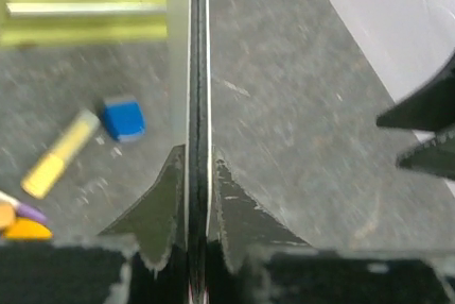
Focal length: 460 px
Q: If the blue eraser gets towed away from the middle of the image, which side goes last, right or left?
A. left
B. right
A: B
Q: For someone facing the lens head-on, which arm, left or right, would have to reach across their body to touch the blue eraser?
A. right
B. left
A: B
